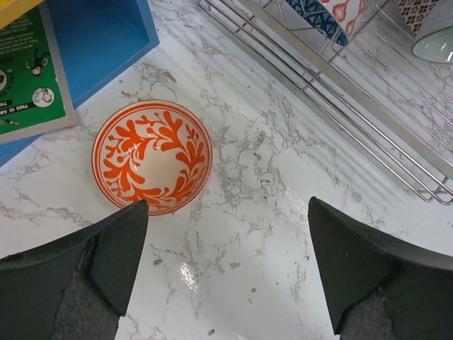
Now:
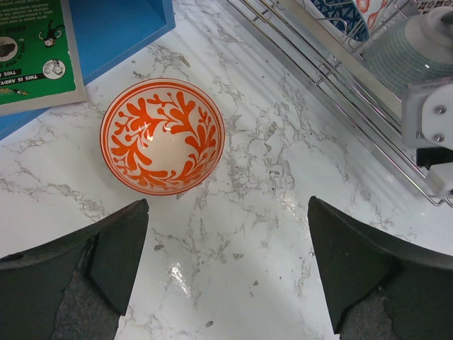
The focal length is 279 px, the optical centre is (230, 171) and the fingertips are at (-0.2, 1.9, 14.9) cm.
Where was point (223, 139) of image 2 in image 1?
[211, 154]
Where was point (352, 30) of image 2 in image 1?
[335, 35]
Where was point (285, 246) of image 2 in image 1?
[280, 252]
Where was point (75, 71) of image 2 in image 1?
[64, 97]
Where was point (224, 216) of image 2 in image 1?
[218, 227]
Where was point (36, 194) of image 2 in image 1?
[36, 219]
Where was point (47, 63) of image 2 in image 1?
[36, 91]
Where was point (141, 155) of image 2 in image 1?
[134, 175]
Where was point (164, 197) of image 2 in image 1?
[158, 216]
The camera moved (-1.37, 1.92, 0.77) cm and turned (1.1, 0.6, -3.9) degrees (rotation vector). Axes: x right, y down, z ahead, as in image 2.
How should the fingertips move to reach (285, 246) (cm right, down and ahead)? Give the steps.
Same point in image 1: (280, 252)
Lens distortion: small
Without the rotation = (280, 252) rotated by (-1.1, -0.6, 3.9) degrees = (271, 261)
Shift in y = 261 - 246 = 15 px
Pixels from centre = 261 - 171 = 90 px
Depth = (focal length · move down - pixels from centre · move ahead) / shift = (279 · 1.92 - 90 · 0.77) / 15 = (535.68 - 69.3) / 15 = 466.38 / 15 = 31.1 cm
Right of the camera = (x - centre x) · depth / focal length = (285 - 230) · 31.1 / 279 = 6.1 cm
Down from the camera = (y - centre y) · depth / focal length = (246 - 171) · 31.1 / 279 = 8.4 cm
From the fingertips = (right, down, depth) - fingertips = (6.1, 8.4, 31.1) - (-0.2, 1.9, 14.9) = (6.3, 6.5, 16.2) cm
Would closing now pinch that exact spot? no
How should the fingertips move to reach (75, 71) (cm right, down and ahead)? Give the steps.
Same point in image 1: (64, 97)
Lens distortion: small
Without the rotation = (64, 97) rotated by (-1.1, -0.6, 3.9) degrees = (66, 91)
Shift in y = 91 - 71 = 20 px
Pixels from centre = 91 - 171 = -80 px
Depth = (focal length · move down - pixels from centre · move ahead) / shift = (279 · 1.92 - (-80) · 0.77) / 20 = (535.68 - (-61.6)) / 20 = 597.28 / 20 = 29.9 cm
Right of the camera ≈ -16.9 cm
Down from the camera ≈ -10.9 cm
From the fingertips = (right, down, depth) - fingertips = (-16.9, -10.9, 29.9) - (-0.2, 1.9, 14.9) = (-16.7, -12.8, 15.0) cm
Would closing now pinch that exact spot? no
